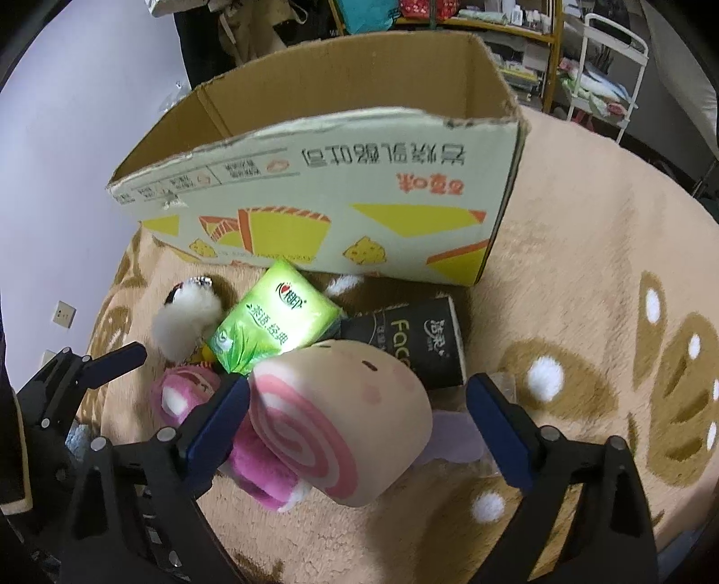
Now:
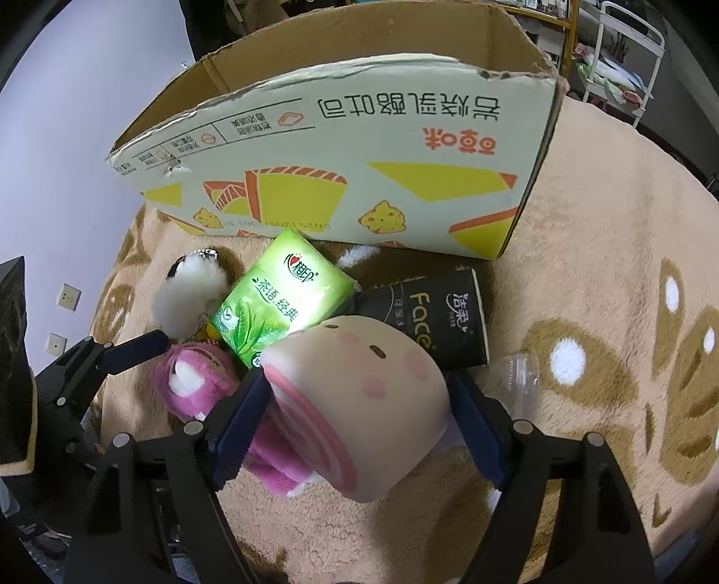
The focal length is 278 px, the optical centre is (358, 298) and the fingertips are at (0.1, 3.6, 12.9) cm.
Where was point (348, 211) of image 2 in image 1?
[333, 245]
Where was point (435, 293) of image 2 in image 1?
[414, 320]
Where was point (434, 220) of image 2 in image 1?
[412, 253]
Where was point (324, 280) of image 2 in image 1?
[312, 307]
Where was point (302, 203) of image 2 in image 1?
[291, 238]
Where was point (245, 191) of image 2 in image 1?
[237, 226]
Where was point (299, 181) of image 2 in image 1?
[287, 219]
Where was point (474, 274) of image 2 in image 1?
[450, 302]
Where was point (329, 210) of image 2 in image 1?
[316, 244]
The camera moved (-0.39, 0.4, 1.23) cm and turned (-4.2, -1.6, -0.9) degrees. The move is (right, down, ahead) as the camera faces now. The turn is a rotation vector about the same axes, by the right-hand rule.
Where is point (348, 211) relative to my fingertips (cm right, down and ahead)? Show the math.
Same point in image 1: (333, 245)
Lens distortion: too large to triangulate
Depth ≈ 13.2 cm
Right of the camera ≈ -0.5 cm
Down from the camera ≈ -4.3 cm
From the fingertips = (right, down, depth) - fingertips = (-0.5, -4.3, 13.2) - (0.1, 3.6, 12.9) = (-0.6, -7.9, 0.3) cm
Would closing now pinch that exact spot? no
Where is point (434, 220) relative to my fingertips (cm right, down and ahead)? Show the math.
Same point in image 1: (412, 253)
Lens distortion: too large to triangulate
Depth ≈ 12.3 cm
Right of the camera ≈ 3.6 cm
Down from the camera ≈ -3.6 cm
From the fingertips = (right, down, depth) - fingertips = (3.6, -3.6, 12.3) - (0.1, 3.6, 12.9) = (3.5, -7.2, -0.6) cm
Would closing now pinch that exact spot? no
